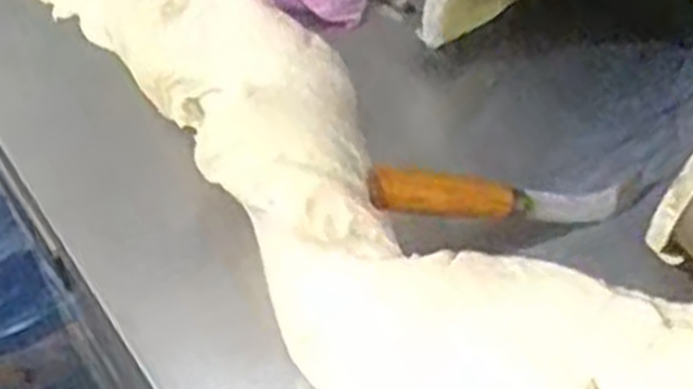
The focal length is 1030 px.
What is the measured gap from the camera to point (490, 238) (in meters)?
0.625

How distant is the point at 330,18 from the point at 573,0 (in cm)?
18.1

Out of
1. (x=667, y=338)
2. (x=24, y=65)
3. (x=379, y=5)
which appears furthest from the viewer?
(x=24, y=65)

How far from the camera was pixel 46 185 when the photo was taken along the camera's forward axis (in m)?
0.995

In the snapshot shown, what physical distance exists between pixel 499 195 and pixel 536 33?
0.635 ft

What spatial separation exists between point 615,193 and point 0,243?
2.414 feet

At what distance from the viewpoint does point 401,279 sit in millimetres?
550

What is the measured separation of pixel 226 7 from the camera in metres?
0.700

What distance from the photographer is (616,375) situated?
1.718 feet

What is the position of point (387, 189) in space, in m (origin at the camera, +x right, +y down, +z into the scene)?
(0.023, -0.003, 0.581)

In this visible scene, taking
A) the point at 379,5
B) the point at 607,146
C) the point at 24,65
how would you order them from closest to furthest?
1. the point at 607,146
2. the point at 379,5
3. the point at 24,65

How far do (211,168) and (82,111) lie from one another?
0.389 meters

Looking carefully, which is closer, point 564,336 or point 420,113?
point 564,336

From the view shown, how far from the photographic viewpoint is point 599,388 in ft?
1.715

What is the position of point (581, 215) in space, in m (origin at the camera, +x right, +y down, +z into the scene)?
(0.146, 0.013, 0.638)

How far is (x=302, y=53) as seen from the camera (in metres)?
0.669

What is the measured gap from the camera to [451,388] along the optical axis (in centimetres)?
53.3

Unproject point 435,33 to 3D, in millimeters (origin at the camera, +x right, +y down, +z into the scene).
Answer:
(62, -112, 715)

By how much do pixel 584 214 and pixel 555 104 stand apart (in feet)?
0.361

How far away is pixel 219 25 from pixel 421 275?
0.249 metres

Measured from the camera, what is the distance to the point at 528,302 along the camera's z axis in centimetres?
55.0

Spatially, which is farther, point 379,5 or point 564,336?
point 379,5

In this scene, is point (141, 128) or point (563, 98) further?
point (141, 128)
